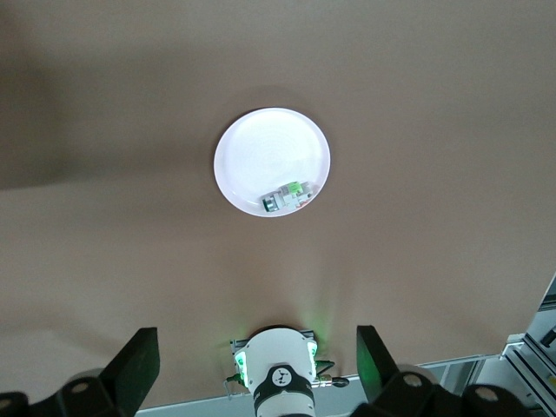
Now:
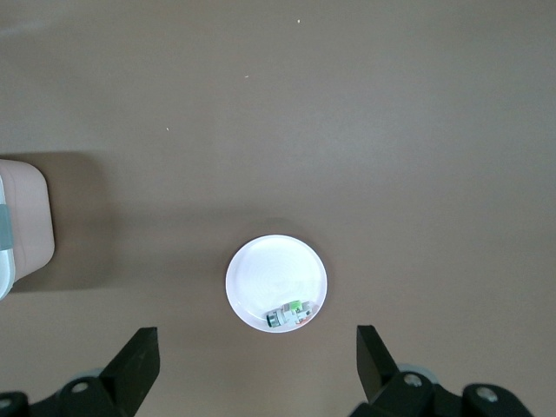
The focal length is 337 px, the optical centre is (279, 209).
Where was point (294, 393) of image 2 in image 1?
[291, 269]
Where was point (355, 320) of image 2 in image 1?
[358, 199]
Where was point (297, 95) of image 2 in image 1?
out of view
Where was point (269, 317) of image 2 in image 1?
[266, 202]
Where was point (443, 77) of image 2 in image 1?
out of view
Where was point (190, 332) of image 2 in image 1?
[178, 223]
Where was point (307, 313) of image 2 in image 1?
[308, 195]
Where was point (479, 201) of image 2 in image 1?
[507, 59]
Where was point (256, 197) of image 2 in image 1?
[244, 58]
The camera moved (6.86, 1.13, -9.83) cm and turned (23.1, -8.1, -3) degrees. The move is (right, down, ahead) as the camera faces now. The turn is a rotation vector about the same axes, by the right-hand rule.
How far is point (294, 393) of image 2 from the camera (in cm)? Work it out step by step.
Match in image 1: (291, 269)
Lens distortion: small
Without the rotation = (291, 269) rotated by (-23.1, 8.1, 3) degrees = (339, 434)
Disparity in x = 339 - 294 = 45 px
Pixels from centre = 339 - 279 = 60 px
Depth = (focal length * move right - pixels from centre * move ahead) / disparity = (337 * 6.86 - 60 * (-9.83)) / 45 = (2311.82 - (-589.8)) / 45 = 2901.62 / 45 = 64.5 cm
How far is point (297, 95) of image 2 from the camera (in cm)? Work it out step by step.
Match in image 1: out of view, so can't triangulate
Estimated depth ~ 58.5 cm
